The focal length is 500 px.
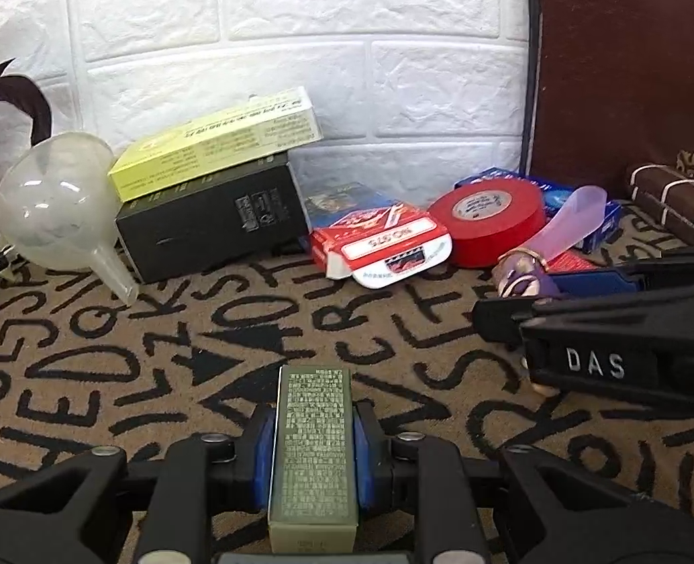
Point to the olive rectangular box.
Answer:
(314, 456)

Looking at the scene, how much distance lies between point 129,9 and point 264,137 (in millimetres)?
138

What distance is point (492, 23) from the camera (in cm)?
29.4

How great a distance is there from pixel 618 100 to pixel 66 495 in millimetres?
388

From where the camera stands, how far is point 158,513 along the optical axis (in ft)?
0.22

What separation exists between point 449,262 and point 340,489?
0.544ft

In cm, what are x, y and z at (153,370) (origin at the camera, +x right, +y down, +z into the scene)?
(-7.4, 3.3, 18.0)

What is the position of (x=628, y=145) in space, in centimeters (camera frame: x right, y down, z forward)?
(21.8, -10.6, 33.4)

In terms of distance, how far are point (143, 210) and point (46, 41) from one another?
6.27 inches

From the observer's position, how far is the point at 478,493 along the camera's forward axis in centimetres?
9.0

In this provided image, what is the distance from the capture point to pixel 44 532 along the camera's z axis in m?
0.06

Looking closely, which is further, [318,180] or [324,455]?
[318,180]

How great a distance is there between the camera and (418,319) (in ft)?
0.68

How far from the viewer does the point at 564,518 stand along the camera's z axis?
6.6 cm

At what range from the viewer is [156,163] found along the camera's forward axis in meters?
0.23

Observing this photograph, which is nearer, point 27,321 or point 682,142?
point 27,321

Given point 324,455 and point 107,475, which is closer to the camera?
point 107,475

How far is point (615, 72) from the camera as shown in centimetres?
30.3
